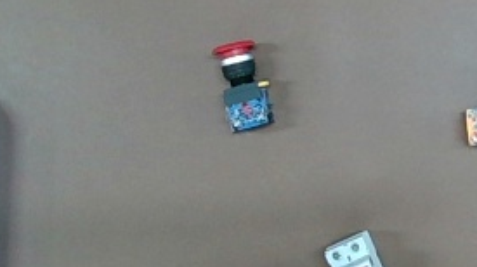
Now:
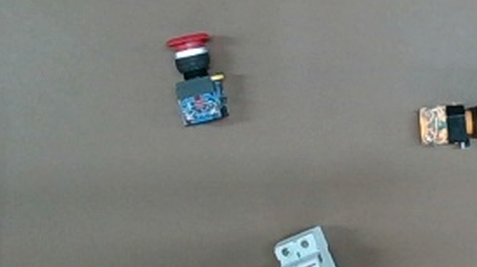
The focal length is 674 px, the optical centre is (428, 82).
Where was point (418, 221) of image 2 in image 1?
[467, 222]
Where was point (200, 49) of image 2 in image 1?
[245, 56]
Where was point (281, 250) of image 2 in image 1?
[332, 254]
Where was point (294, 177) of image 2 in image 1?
[341, 182]
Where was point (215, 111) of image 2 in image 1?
[262, 117]
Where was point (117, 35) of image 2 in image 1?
[163, 45]
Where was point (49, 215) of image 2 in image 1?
[98, 226]
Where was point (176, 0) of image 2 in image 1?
[221, 9]
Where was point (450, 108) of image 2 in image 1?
out of view
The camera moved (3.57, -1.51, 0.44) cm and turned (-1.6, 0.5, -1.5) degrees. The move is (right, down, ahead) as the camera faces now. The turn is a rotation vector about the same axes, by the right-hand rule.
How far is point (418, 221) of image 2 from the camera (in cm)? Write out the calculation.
In image 1: (467, 222)
Lens distortion: small
With the camera's turn undone = (467, 222) rotated by (1.6, -0.5, 1.5) degrees = (457, 203)
Disparity in x = 457 - 418 = 39 px
Pixels from centre = 457 - 428 = 29 px
Depth = (focal length * move right - pixels from centre * move ahead) / disparity = (674 * 3.57 - 29 * 0.44) / 39 = (2406.18 - 12.76) / 39 = 2393.42 / 39 = 61.4 cm
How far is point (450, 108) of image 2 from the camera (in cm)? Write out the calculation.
In image 1: out of view, so can't triangulate
Estimated depth: about 58.6 cm
